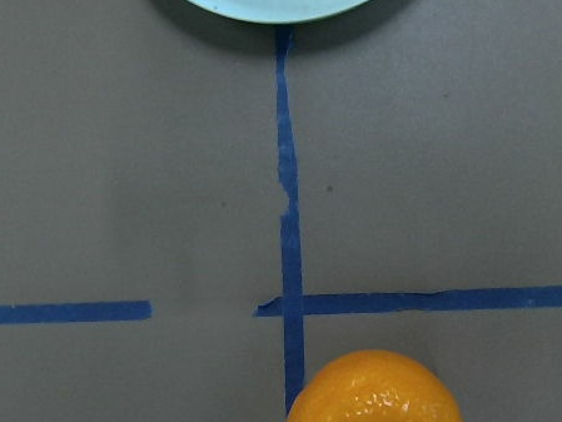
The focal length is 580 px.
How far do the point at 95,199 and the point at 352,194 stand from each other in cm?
13.4

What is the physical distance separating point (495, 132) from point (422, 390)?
0.434ft

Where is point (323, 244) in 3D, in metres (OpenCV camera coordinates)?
(0.021, 0.017, 0.287)

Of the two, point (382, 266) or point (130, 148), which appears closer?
point (382, 266)

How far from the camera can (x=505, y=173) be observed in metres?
0.280

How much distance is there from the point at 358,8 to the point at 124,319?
20.0cm

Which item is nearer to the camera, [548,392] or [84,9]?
[548,392]

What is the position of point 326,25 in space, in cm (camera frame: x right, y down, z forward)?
(2.3, -9.6, 30.1)

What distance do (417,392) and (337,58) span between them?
168mm

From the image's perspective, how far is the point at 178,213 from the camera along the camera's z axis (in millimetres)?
299

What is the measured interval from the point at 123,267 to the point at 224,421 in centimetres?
9.3

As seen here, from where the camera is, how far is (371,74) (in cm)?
29.5

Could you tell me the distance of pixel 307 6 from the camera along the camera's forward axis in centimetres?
29.5

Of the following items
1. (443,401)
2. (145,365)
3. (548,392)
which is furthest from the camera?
(145,365)

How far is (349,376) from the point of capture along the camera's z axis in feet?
0.769

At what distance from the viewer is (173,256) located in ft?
0.974

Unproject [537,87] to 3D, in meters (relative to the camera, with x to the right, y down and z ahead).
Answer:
(0.126, -0.061, 0.283)

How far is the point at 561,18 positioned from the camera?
0.285m

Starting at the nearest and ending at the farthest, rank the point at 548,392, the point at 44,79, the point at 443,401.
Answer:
the point at 443,401
the point at 548,392
the point at 44,79

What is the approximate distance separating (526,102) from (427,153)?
2.13 inches

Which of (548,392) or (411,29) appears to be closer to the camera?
(548,392)

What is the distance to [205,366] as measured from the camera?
0.943 feet

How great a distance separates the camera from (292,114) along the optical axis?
297 mm
